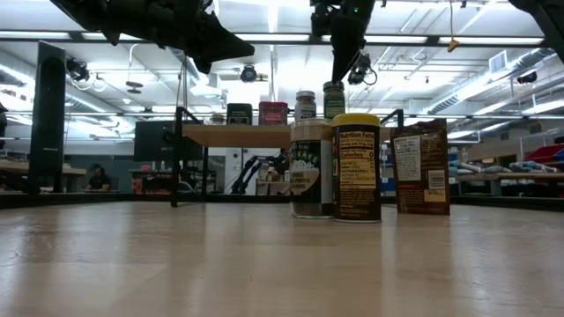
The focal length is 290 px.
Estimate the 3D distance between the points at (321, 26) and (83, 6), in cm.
39.5
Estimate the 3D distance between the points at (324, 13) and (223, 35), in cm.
22.4
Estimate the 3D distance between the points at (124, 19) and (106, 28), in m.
0.03
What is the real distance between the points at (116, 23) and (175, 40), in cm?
8.4
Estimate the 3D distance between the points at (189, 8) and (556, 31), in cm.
51.0
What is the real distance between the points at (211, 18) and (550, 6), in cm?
48.6
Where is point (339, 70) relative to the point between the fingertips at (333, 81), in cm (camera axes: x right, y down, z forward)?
0.6, -1.4, -3.3
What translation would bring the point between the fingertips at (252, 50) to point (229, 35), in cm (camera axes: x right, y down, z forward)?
-3.3, -1.6, -1.9
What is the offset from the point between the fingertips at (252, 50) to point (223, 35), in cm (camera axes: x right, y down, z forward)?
-4.2, -1.5, -2.0
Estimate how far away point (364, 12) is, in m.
0.55
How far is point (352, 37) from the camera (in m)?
0.53
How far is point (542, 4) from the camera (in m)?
0.42
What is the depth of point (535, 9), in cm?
43.6
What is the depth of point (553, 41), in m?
0.43
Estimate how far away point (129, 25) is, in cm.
41.2
